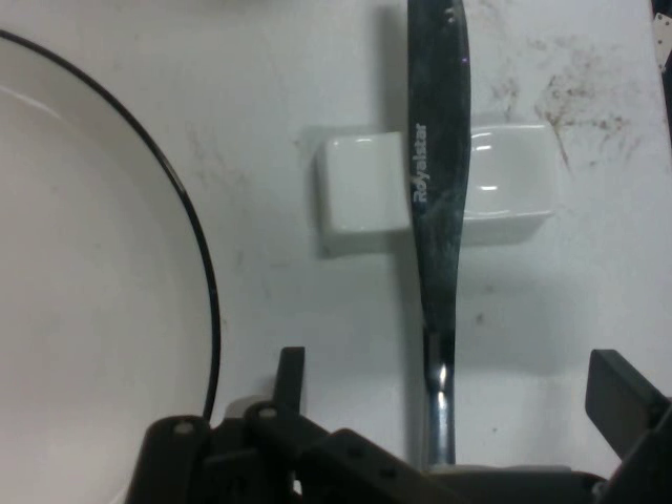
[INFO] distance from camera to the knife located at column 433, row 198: 19 cm
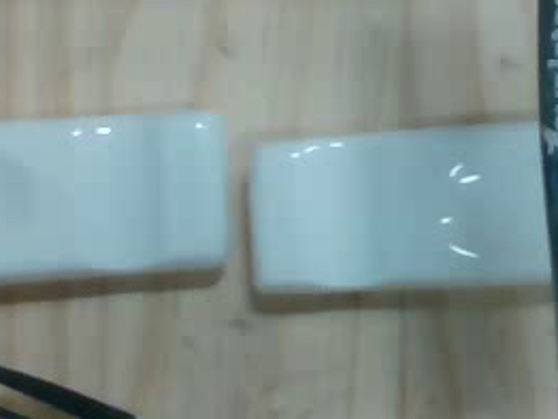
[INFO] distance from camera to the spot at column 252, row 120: 29 cm
